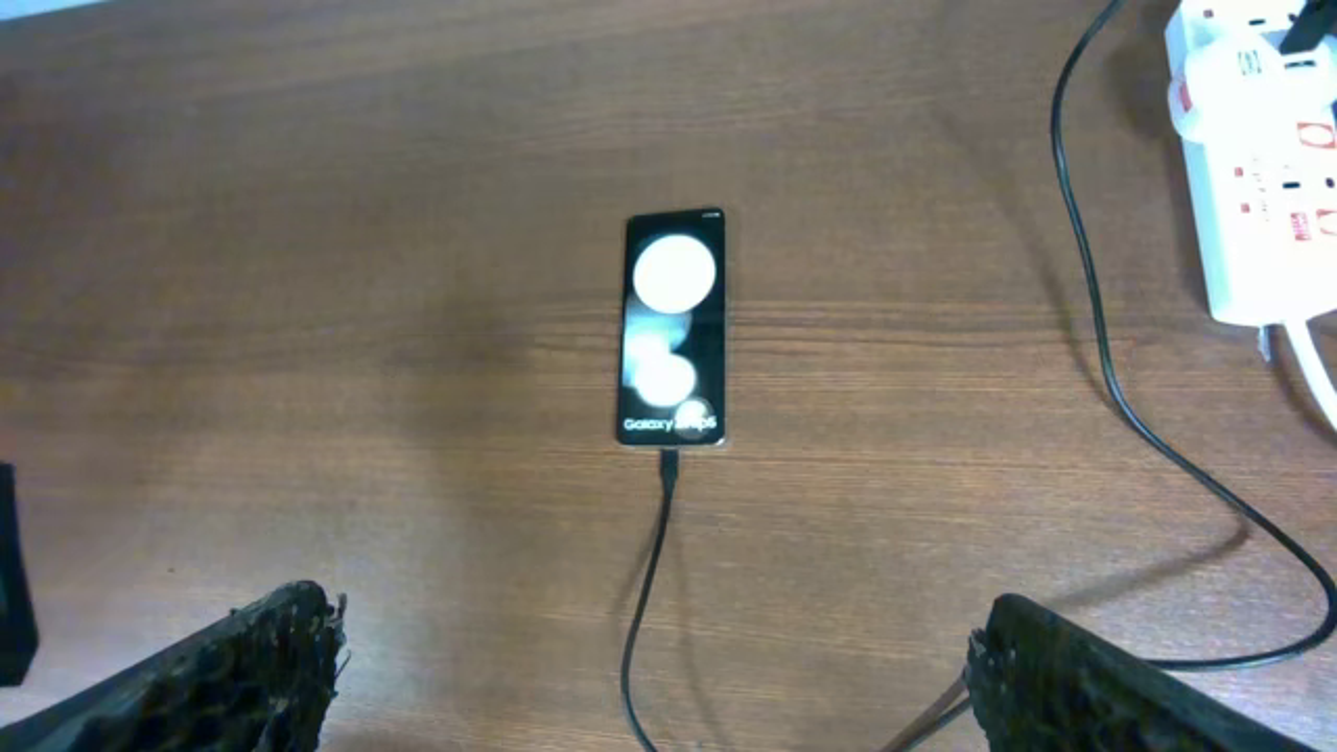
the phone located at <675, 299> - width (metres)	0.070
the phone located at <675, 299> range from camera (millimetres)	460
